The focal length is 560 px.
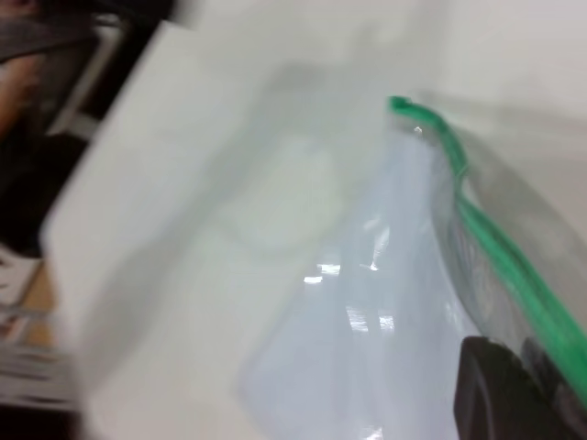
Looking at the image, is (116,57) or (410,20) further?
(116,57)

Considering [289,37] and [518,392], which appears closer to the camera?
[518,392]

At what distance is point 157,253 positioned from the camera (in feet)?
1.824

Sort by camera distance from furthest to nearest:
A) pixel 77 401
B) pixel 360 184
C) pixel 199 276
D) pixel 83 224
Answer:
pixel 77 401 → pixel 83 224 → pixel 199 276 → pixel 360 184

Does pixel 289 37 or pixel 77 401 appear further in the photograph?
pixel 77 401

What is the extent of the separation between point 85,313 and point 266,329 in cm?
31.3

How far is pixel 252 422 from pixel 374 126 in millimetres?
220

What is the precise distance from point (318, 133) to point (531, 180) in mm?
180

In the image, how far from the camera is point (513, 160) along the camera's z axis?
0.302 m

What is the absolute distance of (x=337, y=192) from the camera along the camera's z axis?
15.56 inches

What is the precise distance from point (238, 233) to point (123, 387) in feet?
0.618

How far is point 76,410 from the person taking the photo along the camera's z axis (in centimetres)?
118.2

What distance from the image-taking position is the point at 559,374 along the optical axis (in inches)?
4.40

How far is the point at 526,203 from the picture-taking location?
28.7 centimetres

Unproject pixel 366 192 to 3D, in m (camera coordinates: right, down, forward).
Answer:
(0.052, -0.021, 0.374)

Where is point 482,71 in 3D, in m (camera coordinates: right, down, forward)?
(0.117, -0.093, 0.338)

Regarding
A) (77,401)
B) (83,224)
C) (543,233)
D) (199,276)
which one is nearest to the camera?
(543,233)

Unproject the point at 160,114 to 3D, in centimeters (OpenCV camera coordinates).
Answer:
(-15.0, -13.0, 65.4)

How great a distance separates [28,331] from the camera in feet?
5.629

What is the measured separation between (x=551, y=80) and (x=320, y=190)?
0.167 metres

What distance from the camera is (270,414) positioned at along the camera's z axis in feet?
1.226

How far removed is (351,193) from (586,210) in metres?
0.154

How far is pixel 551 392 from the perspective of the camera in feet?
0.375
